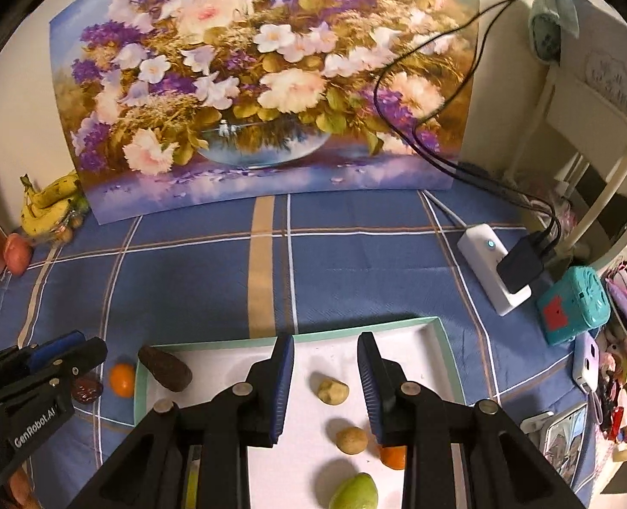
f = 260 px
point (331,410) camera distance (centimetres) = 20
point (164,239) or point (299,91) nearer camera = point (299,91)
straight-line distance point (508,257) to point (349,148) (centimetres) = 23
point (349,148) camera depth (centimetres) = 32
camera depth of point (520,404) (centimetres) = 18
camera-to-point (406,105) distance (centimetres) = 28
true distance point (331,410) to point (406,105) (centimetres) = 35
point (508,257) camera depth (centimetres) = 23
